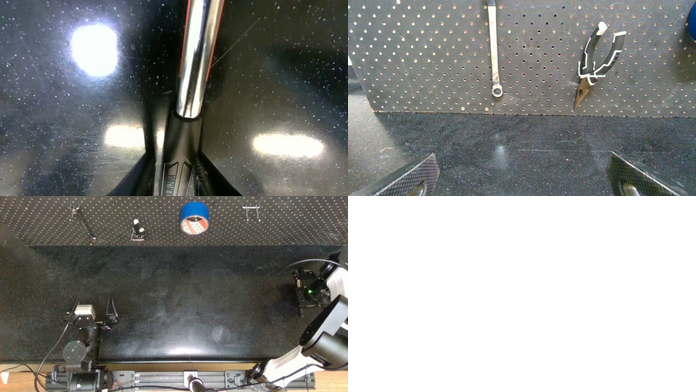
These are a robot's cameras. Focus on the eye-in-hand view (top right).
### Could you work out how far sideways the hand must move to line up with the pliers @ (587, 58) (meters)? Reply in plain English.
The left/right gap between the gripper fingers and the pliers @ (587, 58) measures 0.109 m right.

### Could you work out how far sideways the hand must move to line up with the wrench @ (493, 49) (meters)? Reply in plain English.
The left/right gap between the gripper fingers and the wrench @ (493, 49) measures 0.060 m left.

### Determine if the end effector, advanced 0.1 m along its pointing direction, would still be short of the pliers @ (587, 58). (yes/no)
yes

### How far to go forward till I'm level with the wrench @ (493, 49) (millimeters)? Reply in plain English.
Measured along the approach axis, the fingertips are short of the wrench @ (493, 49) by 246 mm.

